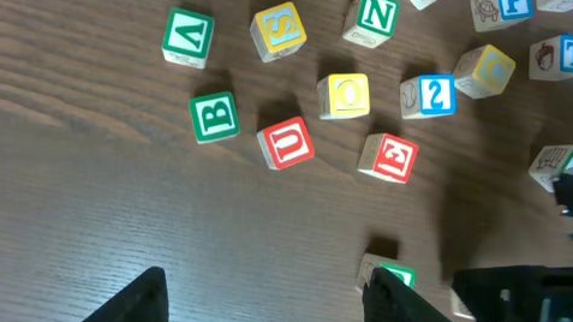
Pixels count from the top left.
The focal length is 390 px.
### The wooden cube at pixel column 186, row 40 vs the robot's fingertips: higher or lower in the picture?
higher

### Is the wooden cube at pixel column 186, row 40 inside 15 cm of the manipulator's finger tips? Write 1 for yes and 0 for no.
0

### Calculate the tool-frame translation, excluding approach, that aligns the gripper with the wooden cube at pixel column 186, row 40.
5.2 cm to the left, 2.5 cm up

